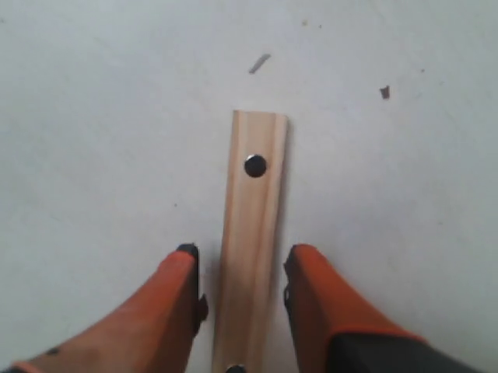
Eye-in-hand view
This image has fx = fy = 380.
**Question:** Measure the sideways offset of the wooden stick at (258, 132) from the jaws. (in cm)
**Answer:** right by 0.4 cm

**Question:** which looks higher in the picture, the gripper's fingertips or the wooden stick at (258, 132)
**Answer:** the wooden stick at (258, 132)

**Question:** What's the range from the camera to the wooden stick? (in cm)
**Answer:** 11.7 cm

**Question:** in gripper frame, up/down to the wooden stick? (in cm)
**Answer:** up by 4.2 cm

